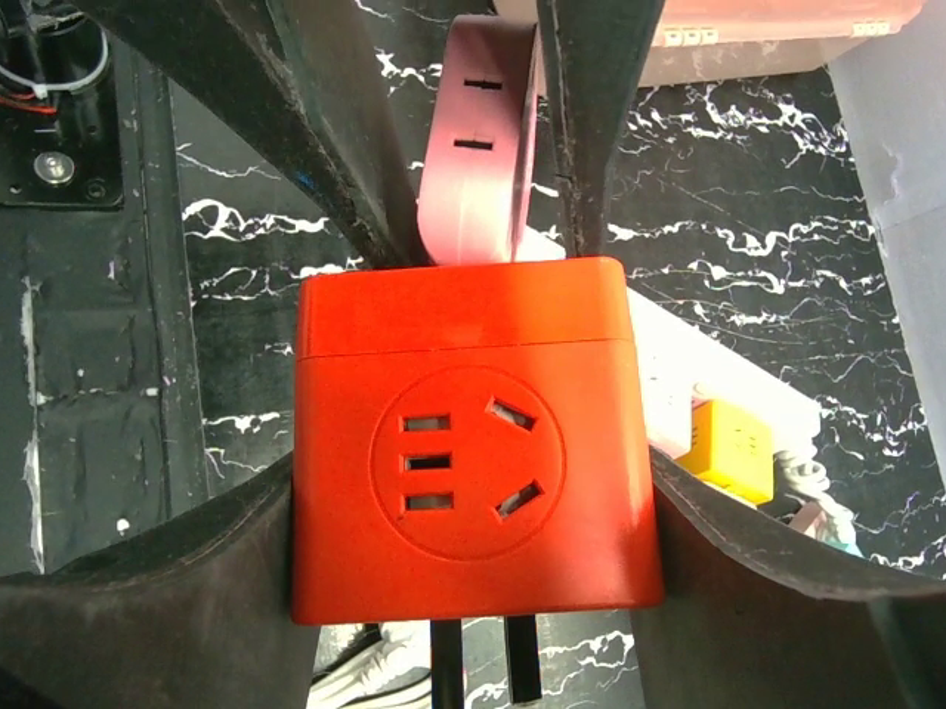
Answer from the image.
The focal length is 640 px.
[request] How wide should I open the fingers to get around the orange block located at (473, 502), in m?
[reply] The orange block located at (473, 502) has a width of 0.057m.
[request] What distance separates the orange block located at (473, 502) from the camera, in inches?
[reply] Looking through the camera, the orange block located at (473, 502) is about 4.0in away.
